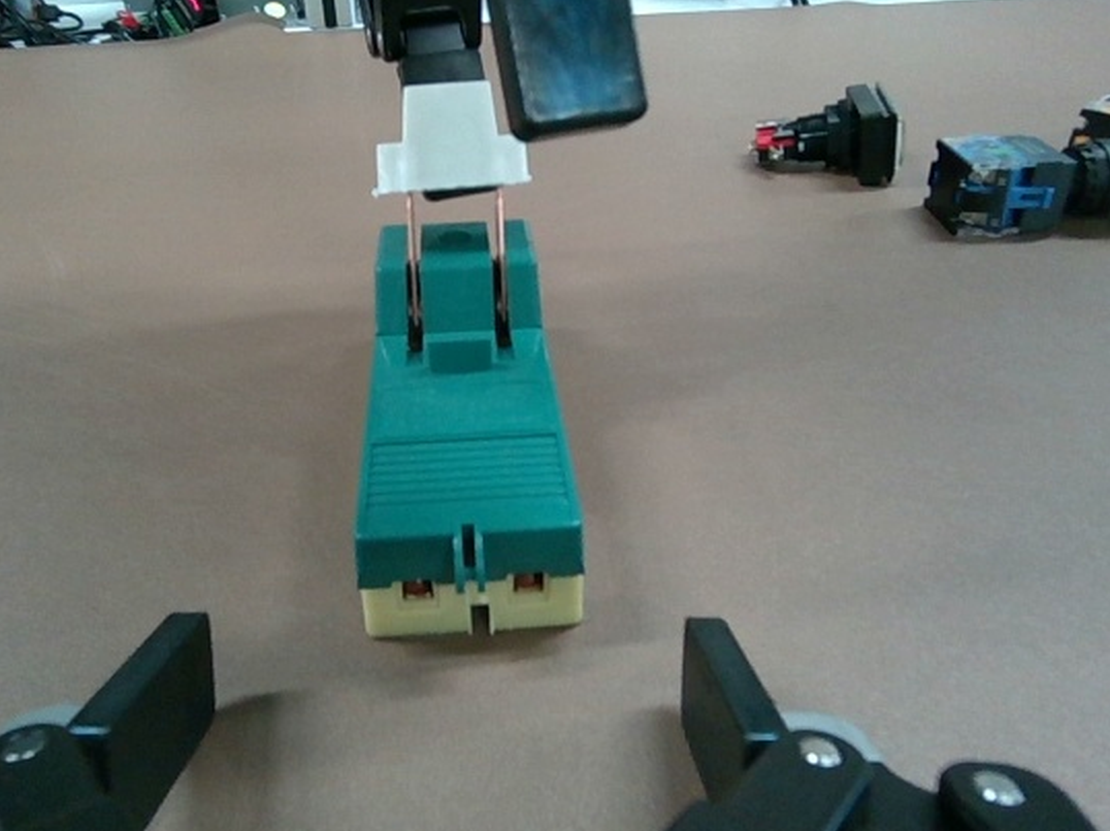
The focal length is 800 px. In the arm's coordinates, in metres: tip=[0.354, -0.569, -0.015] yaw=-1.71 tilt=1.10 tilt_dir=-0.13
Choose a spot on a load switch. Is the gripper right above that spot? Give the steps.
Load switch: pixel (465, 454)
Spot straight below the gripper: (447, 661)
Error right in the image ≈ 0.005 m
Error up in the image ≈ 0.023 m
Image right, in the arm's axes = (cos(yaw), sin(yaw)) = (cos(-1.71), sin(-1.71)) = (-0.139, -0.990)
Image up, in the arm's axes = (-sin(yaw), cos(yaw)) = (0.990, -0.139)
Move = error right × image right + error up × image up = 0.005 × (-0.139, -0.990) + 0.023 × (0.990, -0.139) = (0.022, -0.008) m
New position = tip + move = (0.354, -0.569) + (0.022, -0.008) = (0.376, -0.577) m
Distance to move = √(0.022² + (-0.008)²) = 0.023 m
Lined up (within 0.02 m)? 0.023 ≥ 0.02, so no
